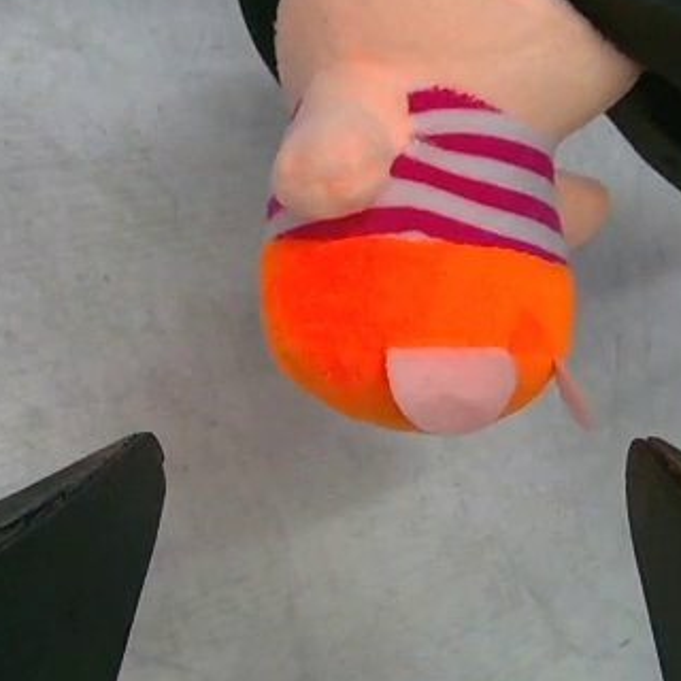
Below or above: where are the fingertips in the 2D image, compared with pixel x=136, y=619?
Above

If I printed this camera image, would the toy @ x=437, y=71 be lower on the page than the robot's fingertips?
No

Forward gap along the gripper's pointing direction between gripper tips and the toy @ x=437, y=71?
Around 92 mm

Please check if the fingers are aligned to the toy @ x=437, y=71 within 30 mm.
Yes

